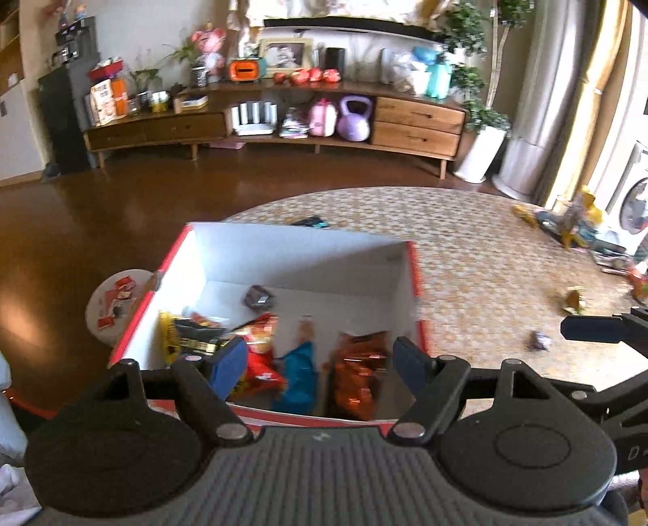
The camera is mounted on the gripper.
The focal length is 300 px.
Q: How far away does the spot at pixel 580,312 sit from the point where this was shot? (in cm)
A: 38.6
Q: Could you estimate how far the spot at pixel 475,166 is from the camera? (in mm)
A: 1598
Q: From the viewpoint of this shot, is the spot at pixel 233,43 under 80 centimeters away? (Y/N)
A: N
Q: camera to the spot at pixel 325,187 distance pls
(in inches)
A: 61.6
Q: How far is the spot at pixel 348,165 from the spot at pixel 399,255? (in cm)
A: 149.8
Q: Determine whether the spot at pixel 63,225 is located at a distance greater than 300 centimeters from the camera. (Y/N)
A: N
